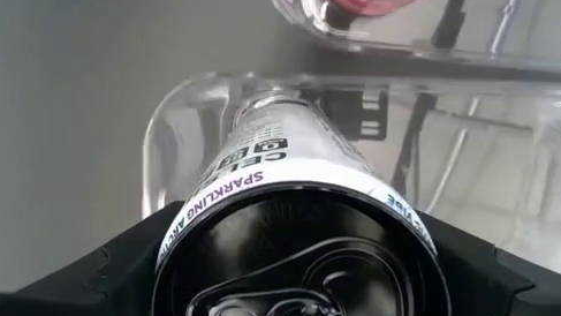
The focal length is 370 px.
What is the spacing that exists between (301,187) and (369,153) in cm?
16.9

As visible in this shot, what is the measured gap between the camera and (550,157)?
23.3cm

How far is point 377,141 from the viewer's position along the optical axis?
0.782ft

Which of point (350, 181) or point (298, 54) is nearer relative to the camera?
point (350, 181)

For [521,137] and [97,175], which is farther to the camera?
[97,175]

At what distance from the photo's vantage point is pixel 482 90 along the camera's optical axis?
0.746 feet

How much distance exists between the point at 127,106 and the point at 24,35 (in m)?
0.085

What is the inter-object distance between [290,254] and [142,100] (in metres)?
0.200

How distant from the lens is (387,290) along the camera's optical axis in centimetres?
8.1

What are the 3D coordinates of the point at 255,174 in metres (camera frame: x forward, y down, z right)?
(0.083, 0.004, -0.006)

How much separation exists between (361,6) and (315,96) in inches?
2.48

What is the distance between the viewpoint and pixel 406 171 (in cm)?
24.2

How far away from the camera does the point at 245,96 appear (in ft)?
0.742

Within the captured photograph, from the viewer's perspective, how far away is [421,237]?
0.247ft

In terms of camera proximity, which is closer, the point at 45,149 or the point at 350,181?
the point at 350,181

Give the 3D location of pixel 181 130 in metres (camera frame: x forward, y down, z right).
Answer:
(0.248, -0.018, -0.067)

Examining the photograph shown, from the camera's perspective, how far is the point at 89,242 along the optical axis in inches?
10.86

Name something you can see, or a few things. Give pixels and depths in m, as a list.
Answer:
- silver can (279,162): 0.086 m
